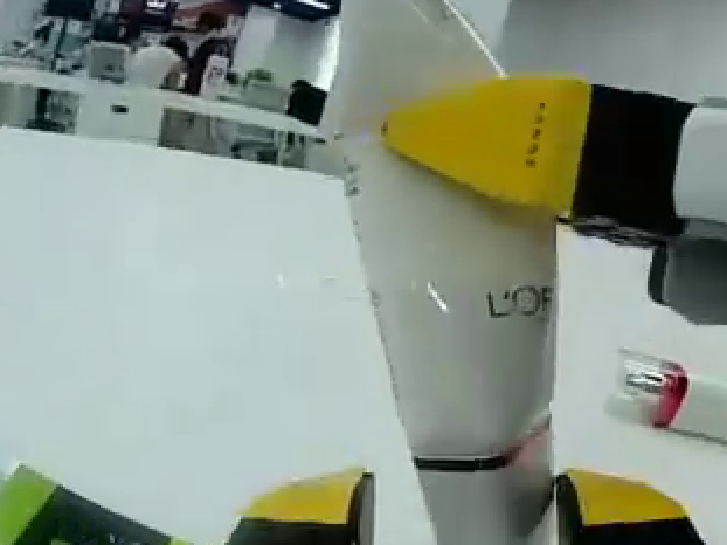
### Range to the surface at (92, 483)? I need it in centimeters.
14.5

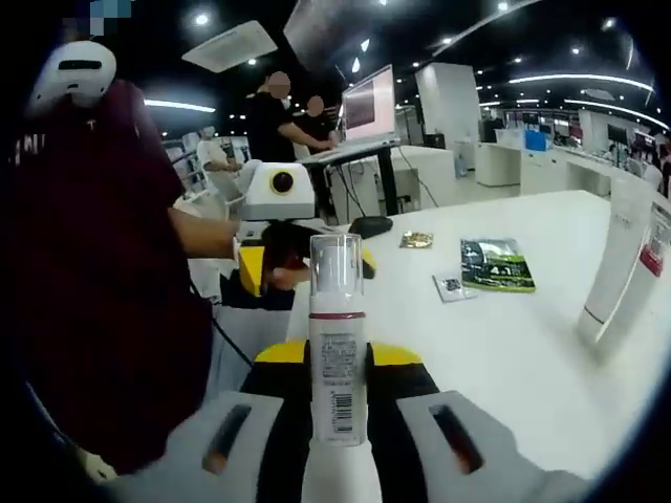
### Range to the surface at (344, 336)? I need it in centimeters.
9.5

